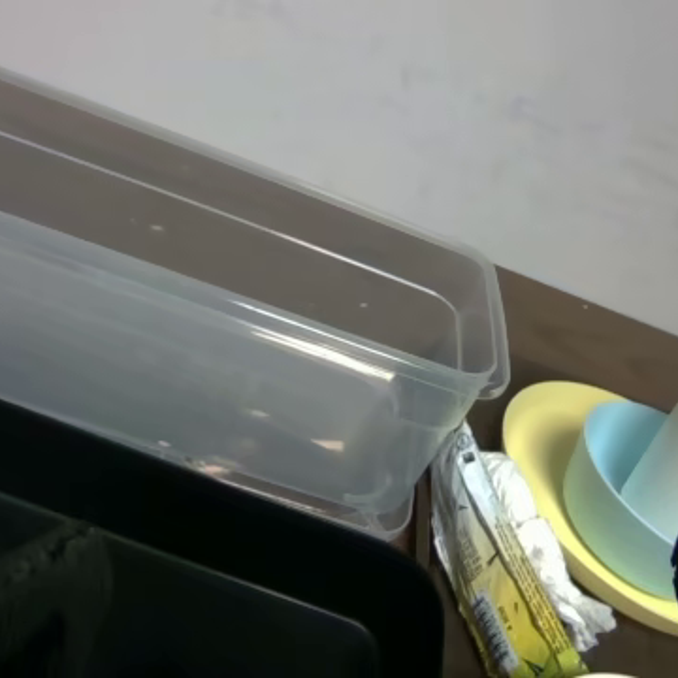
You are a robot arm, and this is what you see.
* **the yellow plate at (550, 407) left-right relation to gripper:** Right.
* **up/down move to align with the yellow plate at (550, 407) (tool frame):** 15.6 cm down.
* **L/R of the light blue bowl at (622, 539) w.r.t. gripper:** Right.
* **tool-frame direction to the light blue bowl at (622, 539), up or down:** Down.
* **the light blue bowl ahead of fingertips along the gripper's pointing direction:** 16.3 cm.
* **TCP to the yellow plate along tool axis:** 29.0 cm.
